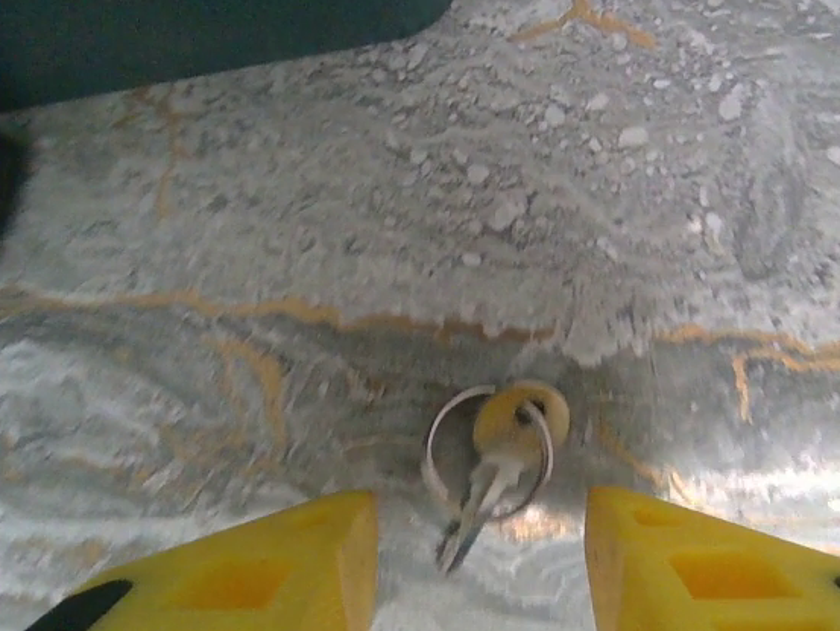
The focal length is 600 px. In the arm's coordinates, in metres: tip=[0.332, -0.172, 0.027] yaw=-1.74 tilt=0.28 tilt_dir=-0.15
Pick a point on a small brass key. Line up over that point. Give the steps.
Small brass key: at (509, 443)
Where the gripper would land: (479, 488)
Gap right in the image ≈ 0.005 m
Gap up in the image ≈ 0.009 m
Image right, in the arm's axes = (cos(yaw), sin(yaw)) = (cos(-1.74), sin(-1.74)) = (-0.168, -0.986)
Image up, in the arm's axes = (-sin(yaw), cos(yaw)) = (0.986, -0.168)
Move = gap right × image right + gap up × image up = 0.005 × (-0.168, -0.986) + 0.009 × (0.986, -0.168) = (0.008, -0.006) m
Goal = tip + move = (0.332, -0.172) + (0.008, -0.006) = (0.340, -0.178) m
Length of the move = √(0.008² + (-0.006)²) = 0.010 m
Lined up before the move (within 0.02 m)? 0.010 < 0.02, so yes
